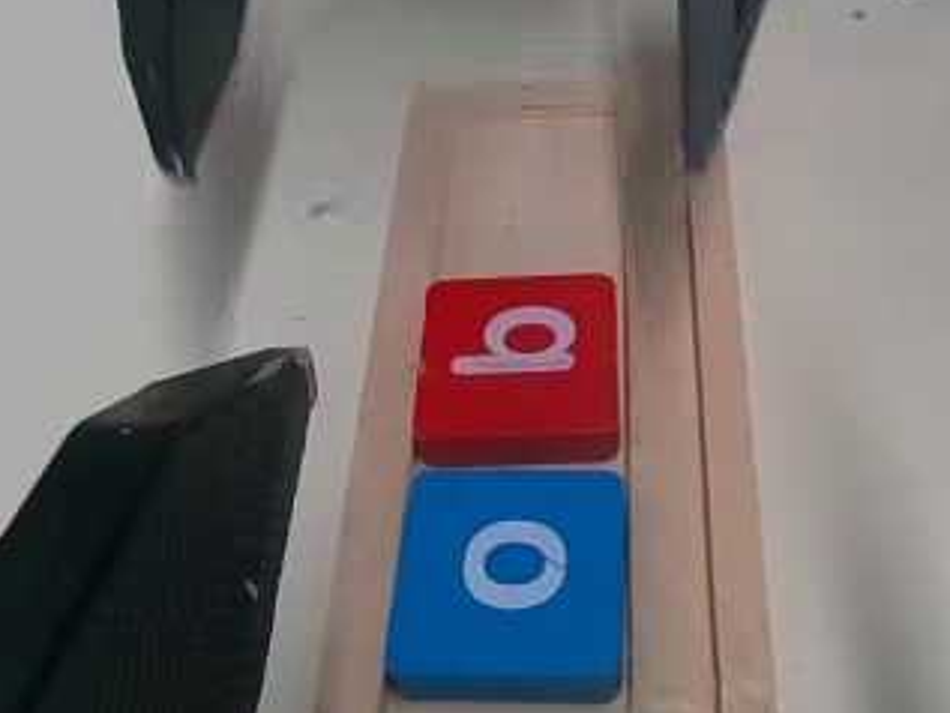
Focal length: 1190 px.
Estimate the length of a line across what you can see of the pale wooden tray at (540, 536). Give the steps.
Physical span ≈ 6.7 cm
Opposite edges: (343, 536), (759, 536)
Apparent span = 759 − 343 = 416 px
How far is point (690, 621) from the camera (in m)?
0.180
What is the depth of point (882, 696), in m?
0.174
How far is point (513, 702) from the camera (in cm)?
16.9
